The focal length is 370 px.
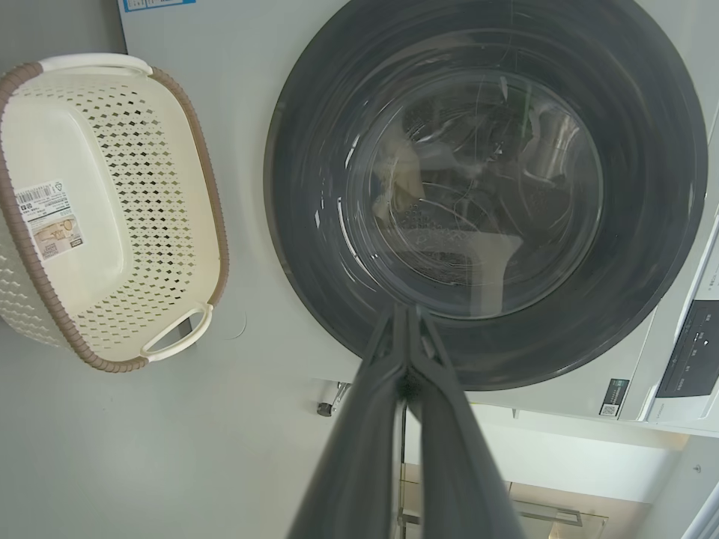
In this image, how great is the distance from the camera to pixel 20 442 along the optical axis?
1.429ft

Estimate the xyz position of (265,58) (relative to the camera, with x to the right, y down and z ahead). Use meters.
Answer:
(-0.106, -0.239, 0.417)

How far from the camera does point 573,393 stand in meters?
0.446

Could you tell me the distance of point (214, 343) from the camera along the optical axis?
614 mm

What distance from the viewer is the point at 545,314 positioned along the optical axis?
42.6cm

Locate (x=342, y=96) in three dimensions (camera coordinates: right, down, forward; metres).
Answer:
(-0.018, -0.187, 0.394)

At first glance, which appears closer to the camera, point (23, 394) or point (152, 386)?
point (23, 394)

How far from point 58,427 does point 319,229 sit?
402 millimetres

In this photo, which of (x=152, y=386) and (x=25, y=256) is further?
(x=152, y=386)

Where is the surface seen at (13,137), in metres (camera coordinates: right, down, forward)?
(-0.357, -0.137, 0.397)

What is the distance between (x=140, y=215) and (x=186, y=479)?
1.687 ft

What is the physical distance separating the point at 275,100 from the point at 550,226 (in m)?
0.355

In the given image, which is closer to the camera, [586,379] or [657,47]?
[657,47]

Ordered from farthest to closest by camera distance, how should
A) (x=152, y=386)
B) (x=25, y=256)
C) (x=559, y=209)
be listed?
(x=152, y=386) > (x=559, y=209) > (x=25, y=256)

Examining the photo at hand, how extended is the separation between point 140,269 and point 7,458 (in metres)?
0.247

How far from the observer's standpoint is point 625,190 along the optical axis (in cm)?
34.5

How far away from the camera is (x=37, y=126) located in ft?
1.368

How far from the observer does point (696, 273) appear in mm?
344

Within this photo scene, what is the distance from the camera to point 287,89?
1.289ft

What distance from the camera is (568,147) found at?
0.373 meters

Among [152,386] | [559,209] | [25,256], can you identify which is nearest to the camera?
[25,256]

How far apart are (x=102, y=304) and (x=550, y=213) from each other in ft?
1.843

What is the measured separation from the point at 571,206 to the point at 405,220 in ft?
0.655
